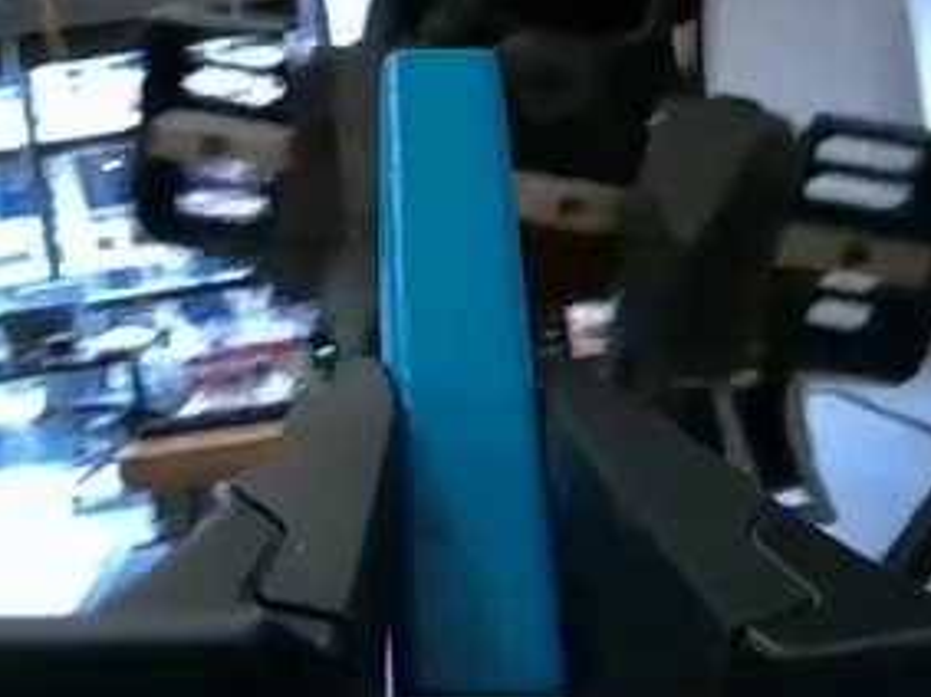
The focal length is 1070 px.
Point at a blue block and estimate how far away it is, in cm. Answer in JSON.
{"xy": [475, 629], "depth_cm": 8.8}
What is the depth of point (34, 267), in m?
4.276
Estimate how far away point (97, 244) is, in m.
4.292
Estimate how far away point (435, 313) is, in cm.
10.8
